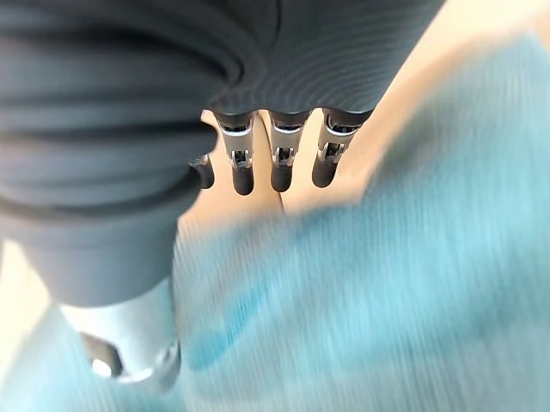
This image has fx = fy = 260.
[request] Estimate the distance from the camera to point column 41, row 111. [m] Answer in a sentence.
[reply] The distance from the camera to point column 41, row 111 comes out to 0.039 meters.
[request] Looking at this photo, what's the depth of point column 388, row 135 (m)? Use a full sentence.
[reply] The range from the camera to point column 388, row 135 is 0.148 meters.
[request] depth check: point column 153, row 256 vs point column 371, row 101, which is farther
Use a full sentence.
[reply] Of point column 153, row 256 and point column 371, row 101, the one with the larger depth is point column 371, row 101.
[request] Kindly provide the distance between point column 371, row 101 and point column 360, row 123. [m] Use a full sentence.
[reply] The Euclidean distance from point column 371, row 101 to point column 360, row 123 measures 0.021 meters.
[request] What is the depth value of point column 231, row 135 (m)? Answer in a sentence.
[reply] The distance from the camera to point column 231, row 135 comes out to 0.122 meters.
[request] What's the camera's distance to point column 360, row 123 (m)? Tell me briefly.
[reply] Point column 360, row 123 is at a depth of 0.112 meters.
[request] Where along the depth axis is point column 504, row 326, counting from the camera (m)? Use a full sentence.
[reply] Seen from the camera, point column 504, row 326 lies at a depth of 0.107 meters.
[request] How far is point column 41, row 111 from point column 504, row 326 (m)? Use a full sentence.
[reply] Measured in 3D, the distance from point column 41, row 111 to point column 504, row 326 is 0.161 meters.
